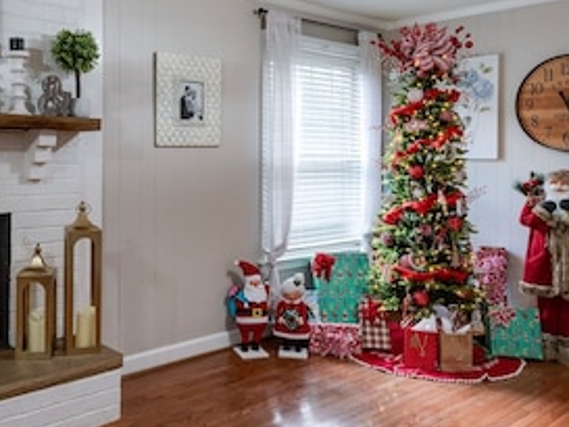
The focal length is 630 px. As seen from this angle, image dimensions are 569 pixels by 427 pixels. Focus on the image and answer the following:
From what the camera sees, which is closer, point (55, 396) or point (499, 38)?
point (55, 396)

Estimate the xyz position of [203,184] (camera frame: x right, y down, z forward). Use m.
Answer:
(-0.54, -0.19, 4.03)

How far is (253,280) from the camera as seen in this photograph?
4122mm

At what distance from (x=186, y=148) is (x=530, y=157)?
2.45 m

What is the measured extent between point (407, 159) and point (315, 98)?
1.05m

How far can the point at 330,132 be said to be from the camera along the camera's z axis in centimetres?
489

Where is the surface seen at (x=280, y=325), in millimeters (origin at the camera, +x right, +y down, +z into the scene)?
(-56, 727, 4239)

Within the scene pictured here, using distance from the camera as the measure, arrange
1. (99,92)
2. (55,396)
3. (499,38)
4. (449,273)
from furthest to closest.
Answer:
(499,38)
(449,273)
(99,92)
(55,396)

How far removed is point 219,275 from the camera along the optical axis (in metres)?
4.20

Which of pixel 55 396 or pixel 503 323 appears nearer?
pixel 55 396

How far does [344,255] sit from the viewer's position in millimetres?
4762

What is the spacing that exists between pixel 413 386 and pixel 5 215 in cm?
246

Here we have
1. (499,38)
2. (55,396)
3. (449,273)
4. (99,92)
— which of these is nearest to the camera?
(55,396)

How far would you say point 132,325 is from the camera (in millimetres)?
3707

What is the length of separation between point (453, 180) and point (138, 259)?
197 centimetres

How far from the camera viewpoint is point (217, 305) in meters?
4.22

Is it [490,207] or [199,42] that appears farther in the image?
[490,207]

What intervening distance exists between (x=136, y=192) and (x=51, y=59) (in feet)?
3.07

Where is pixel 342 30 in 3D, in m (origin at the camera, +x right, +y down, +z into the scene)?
(0.44, -1.45, 4.96)

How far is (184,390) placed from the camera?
3533 millimetres

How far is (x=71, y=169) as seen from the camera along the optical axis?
129 inches

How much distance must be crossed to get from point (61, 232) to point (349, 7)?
2.80 metres

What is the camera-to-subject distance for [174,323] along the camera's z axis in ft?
12.9
